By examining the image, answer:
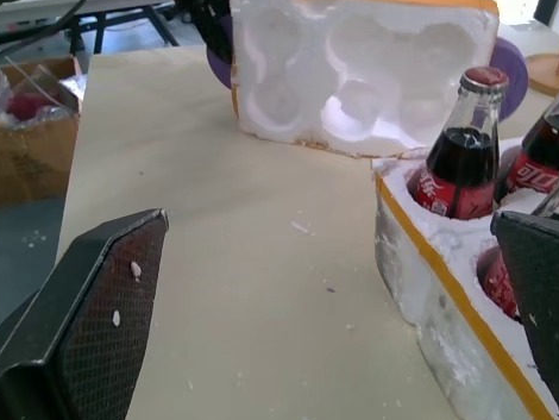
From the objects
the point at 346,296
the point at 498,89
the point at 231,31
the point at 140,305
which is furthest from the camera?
the point at 231,31

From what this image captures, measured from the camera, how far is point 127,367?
7.7 centimetres

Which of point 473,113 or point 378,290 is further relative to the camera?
point 378,290

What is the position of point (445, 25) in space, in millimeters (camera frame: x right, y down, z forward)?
(151, -168, 425)

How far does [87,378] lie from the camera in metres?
0.063

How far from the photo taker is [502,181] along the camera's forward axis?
0.355 m

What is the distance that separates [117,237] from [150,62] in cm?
71.6

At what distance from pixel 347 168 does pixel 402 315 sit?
20.7 centimetres

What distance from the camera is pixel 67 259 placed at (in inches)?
2.76

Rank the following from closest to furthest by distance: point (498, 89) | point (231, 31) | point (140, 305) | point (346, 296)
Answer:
point (140, 305)
point (498, 89)
point (346, 296)
point (231, 31)

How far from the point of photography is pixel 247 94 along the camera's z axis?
0.523 meters

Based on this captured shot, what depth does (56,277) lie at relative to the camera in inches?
2.62

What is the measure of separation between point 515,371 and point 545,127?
0.180 metres

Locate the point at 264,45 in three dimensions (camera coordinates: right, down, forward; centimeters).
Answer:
(-1.6, -17.0, 48.2)

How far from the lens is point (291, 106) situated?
518 mm

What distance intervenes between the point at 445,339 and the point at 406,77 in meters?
0.270

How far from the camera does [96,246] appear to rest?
0.072 m

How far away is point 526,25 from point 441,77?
1.817 ft

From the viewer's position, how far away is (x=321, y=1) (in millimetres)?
438

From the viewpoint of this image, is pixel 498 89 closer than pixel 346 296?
Yes

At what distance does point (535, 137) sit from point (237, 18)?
11.71 inches

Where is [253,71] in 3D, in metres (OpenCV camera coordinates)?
(-0.028, -0.150, 0.505)

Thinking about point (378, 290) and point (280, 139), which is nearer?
point (378, 290)
